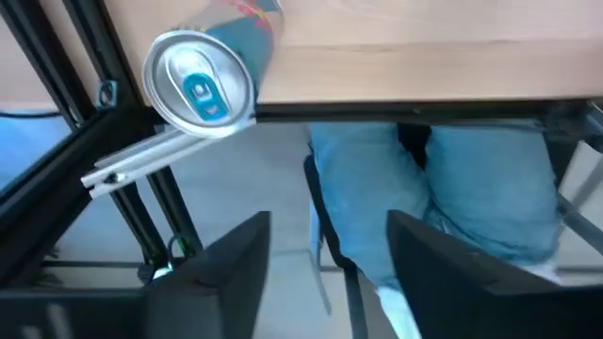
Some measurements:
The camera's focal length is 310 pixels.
In this picture, how far from the camera is the silver-and-blue can at (208, 57), in inches? Just the number.
4.9
How much do the fingers need to go left or right to get in line with the silver-and-blue can at (208, 57), in inches?
1.9 to the left
Up or down in the image to point at the silver-and-blue can at (208, 57)?
up
